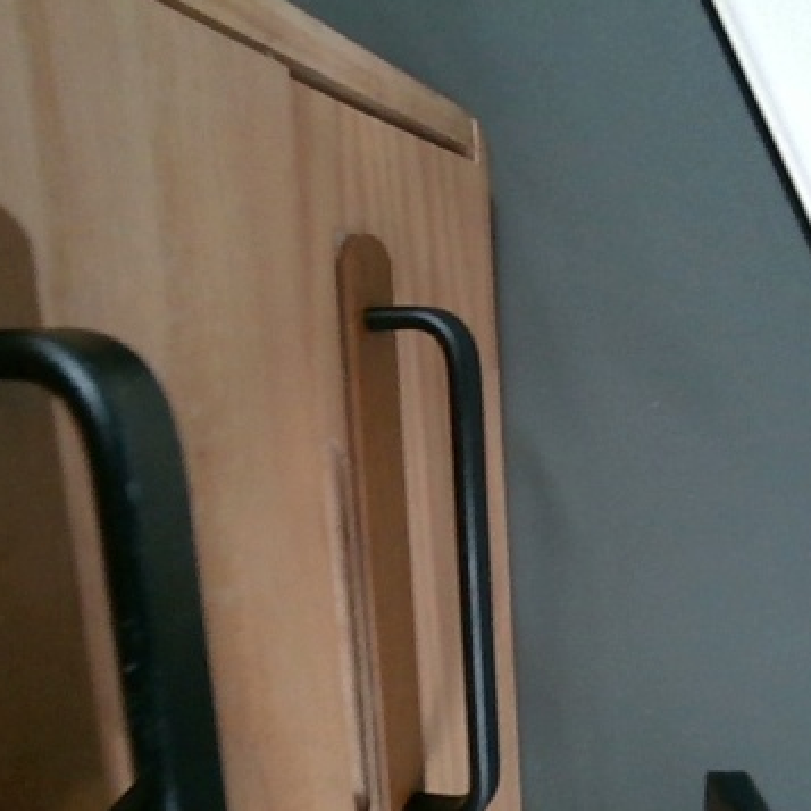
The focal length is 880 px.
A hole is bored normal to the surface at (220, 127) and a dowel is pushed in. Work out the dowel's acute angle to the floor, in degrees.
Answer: 1
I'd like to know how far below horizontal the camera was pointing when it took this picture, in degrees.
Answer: 65
